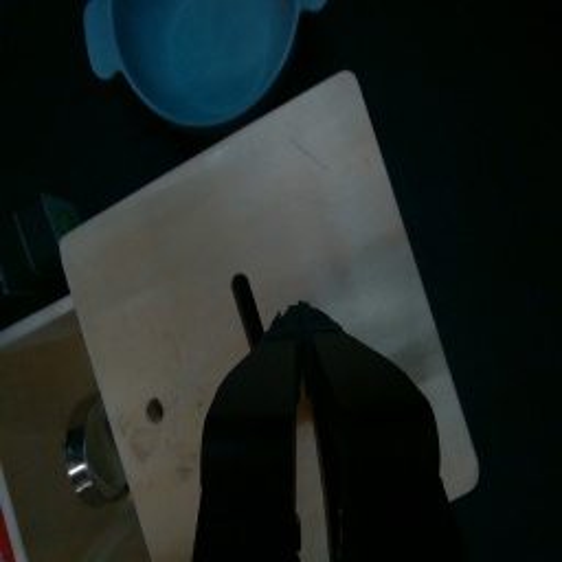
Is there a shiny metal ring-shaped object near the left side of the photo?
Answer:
Yes, there is.
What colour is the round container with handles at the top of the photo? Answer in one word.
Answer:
Blue
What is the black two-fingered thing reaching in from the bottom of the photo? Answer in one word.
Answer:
Gripper
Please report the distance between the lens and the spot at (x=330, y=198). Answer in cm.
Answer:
14.2 cm.
